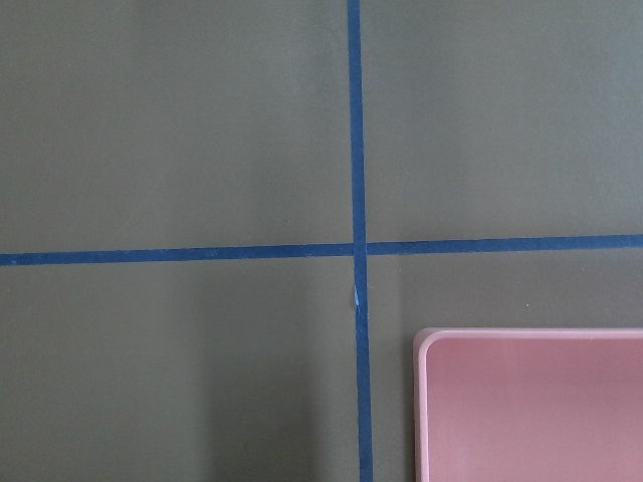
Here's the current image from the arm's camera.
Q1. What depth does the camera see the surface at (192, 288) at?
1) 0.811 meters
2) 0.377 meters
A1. 2) 0.377 meters

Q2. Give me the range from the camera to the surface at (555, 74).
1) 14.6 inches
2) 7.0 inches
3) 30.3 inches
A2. 1) 14.6 inches

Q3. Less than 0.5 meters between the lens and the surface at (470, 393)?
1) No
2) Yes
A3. 2) Yes

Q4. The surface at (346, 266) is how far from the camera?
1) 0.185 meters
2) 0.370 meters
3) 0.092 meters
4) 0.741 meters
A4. 2) 0.370 meters

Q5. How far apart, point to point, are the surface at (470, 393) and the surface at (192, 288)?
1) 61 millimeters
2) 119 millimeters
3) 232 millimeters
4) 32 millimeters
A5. 3) 232 millimeters

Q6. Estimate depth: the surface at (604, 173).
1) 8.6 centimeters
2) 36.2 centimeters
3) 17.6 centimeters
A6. 2) 36.2 centimeters

